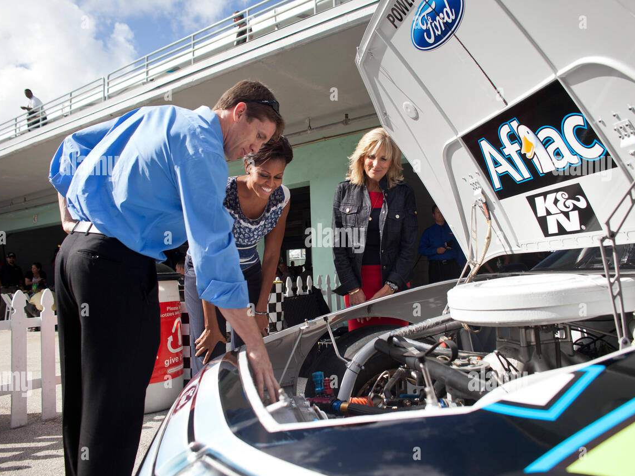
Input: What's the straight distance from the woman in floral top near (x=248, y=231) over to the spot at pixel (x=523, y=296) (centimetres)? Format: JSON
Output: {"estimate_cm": 146.7}
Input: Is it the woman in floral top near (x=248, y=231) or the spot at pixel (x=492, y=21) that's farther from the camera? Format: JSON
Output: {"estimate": "woman in floral top near (x=248, y=231)"}
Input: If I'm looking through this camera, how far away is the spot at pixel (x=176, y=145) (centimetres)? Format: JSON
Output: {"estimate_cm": 135.6}
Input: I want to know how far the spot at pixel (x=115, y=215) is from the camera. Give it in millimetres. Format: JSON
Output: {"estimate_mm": 1438}
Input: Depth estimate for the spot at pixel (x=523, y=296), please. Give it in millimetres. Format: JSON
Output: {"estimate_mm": 1468}
